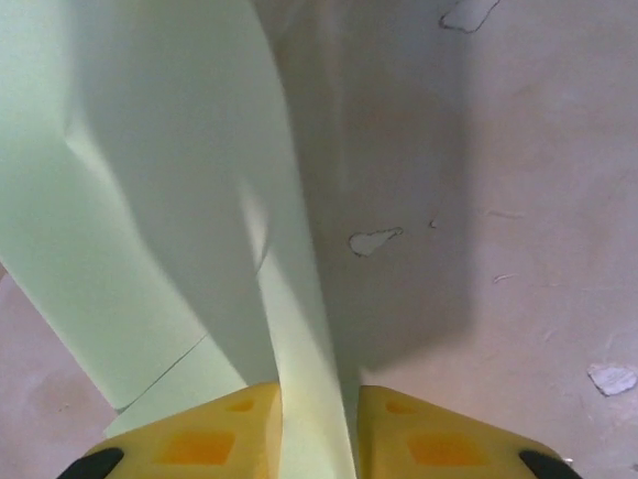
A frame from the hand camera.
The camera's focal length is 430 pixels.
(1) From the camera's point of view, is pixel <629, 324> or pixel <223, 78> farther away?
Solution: Pixel <223, 78>
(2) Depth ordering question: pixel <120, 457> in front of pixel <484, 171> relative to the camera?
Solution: Yep
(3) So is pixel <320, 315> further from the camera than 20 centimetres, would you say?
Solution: Nope
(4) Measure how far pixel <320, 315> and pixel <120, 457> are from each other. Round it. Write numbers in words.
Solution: Five centimetres
